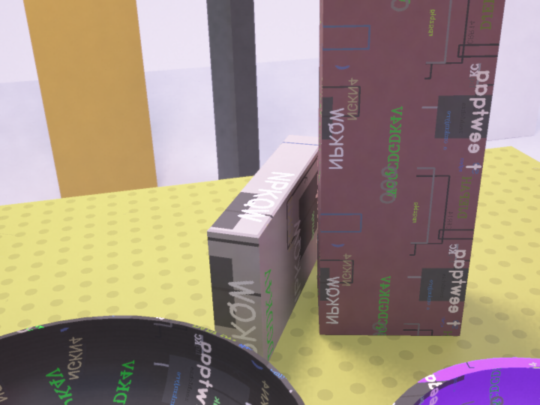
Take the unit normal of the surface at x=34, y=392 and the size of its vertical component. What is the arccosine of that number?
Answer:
63 degrees
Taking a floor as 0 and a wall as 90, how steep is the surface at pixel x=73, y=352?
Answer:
80 degrees
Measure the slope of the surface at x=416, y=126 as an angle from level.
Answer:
90 degrees
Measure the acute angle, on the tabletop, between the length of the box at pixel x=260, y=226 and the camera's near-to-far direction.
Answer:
18 degrees
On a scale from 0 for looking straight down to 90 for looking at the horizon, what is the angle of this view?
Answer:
64 degrees
